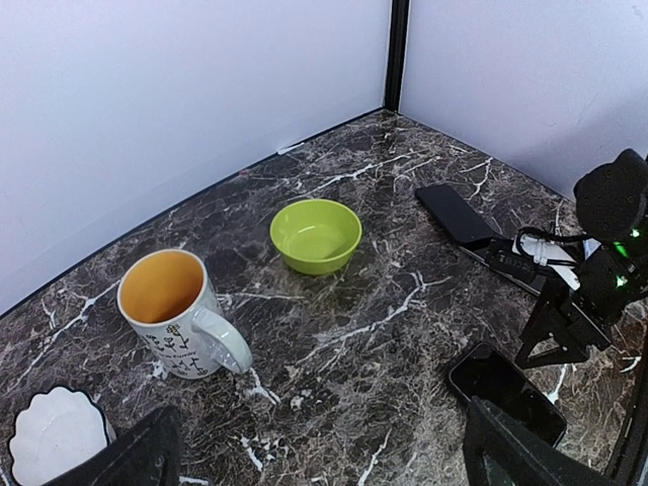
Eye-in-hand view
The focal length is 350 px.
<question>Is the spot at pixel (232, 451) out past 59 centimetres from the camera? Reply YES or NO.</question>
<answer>NO</answer>
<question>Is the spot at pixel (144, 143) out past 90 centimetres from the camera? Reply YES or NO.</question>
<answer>NO</answer>
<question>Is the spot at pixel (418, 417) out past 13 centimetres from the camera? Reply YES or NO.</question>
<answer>YES</answer>
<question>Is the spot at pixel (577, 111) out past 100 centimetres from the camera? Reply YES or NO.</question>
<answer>NO</answer>
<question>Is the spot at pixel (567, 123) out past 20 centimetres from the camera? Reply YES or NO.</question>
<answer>YES</answer>
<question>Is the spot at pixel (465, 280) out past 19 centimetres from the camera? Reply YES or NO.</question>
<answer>YES</answer>
